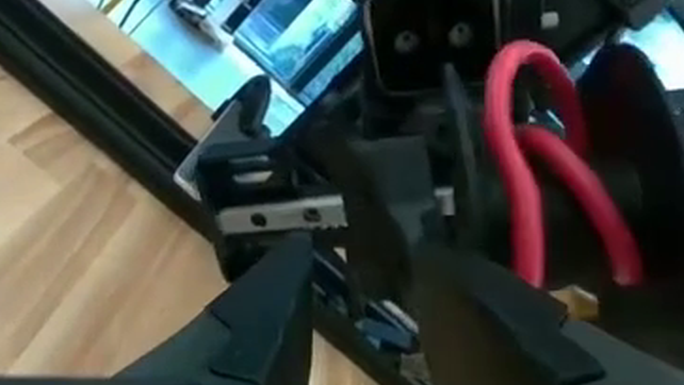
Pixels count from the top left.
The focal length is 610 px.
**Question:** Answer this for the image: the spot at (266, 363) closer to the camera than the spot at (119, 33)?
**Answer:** Yes.

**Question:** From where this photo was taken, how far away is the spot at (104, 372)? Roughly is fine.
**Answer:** 306 mm.

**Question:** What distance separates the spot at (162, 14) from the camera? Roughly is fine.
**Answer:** 2770 mm.

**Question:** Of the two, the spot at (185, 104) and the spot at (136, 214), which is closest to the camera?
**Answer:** The spot at (136, 214).

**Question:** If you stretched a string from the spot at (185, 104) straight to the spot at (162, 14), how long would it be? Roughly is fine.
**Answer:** 2437 mm.

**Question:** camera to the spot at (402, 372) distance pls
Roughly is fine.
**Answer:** 489 mm.

